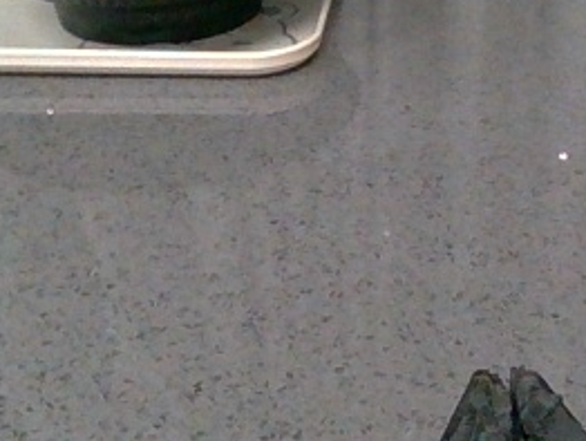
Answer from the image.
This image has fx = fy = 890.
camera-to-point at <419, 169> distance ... 35.4cm
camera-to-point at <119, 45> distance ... 46.9cm
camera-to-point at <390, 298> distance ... 28.6cm
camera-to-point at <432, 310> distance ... 28.0cm
